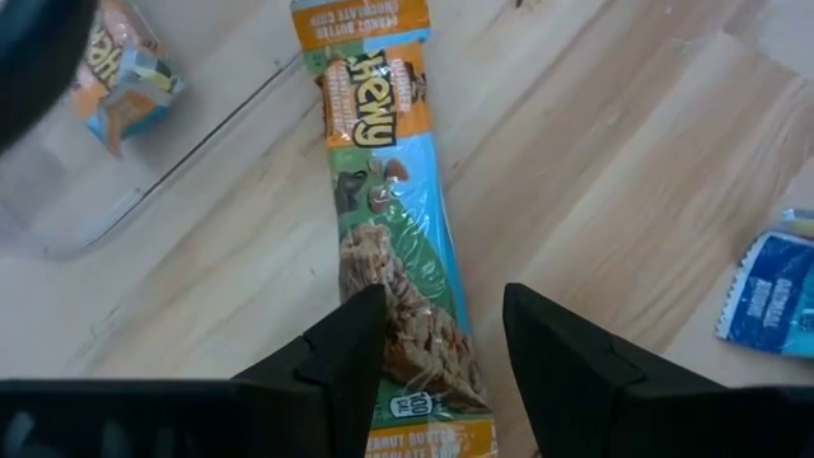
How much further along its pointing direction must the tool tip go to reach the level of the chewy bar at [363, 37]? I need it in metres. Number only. 0.039
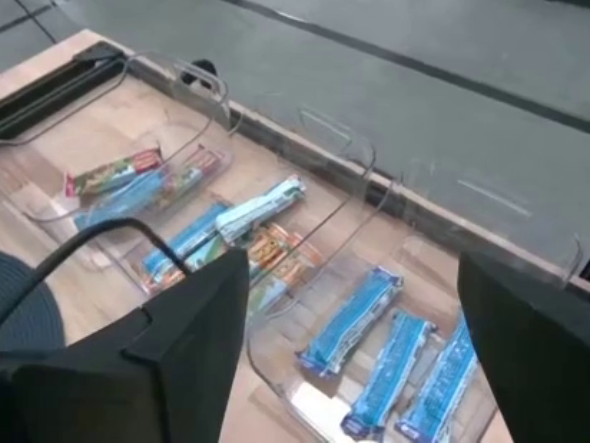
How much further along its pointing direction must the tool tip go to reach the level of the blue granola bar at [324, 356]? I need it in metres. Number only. 0.242
